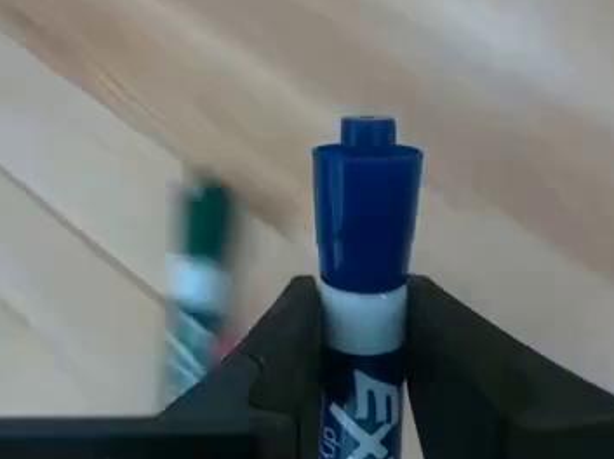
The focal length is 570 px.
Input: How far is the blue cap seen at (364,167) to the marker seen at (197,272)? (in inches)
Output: 4.6 inches
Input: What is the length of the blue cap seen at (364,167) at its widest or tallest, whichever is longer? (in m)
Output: 0.028 metres
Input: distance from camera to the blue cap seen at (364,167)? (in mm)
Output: 84 millimetres
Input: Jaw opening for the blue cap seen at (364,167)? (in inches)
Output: 0.6 inches
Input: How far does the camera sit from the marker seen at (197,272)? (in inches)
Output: 7.4 inches
